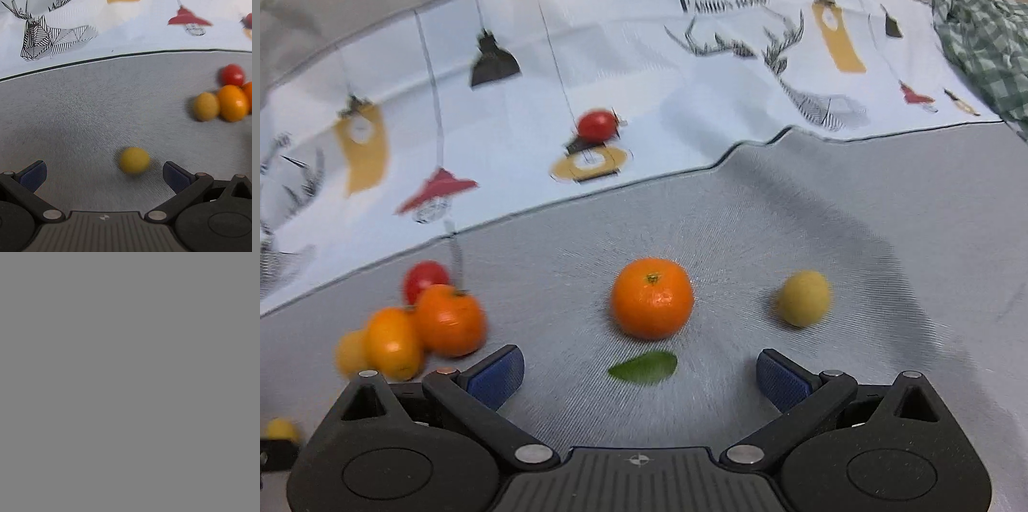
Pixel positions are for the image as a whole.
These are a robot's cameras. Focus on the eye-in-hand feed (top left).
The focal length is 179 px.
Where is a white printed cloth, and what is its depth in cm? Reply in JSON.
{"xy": [87, 13], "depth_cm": 25.8}
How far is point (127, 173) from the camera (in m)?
0.16
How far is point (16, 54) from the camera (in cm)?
24.8
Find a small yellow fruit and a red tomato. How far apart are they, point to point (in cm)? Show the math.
Small yellow fruit: at (134, 160), depth ≈ 15.3 cm
Red tomato: at (232, 75), depth ≈ 16.3 cm
Offset in the image plane ≈ 14.8 cm
Depth offset = 16.3 − 15.3 = 1.0 cm
Straight-line distance = √(offset in the image plane² + depth offset²) = √(14.8² + 1.0²) = 14.8 cm
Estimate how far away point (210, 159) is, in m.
0.15
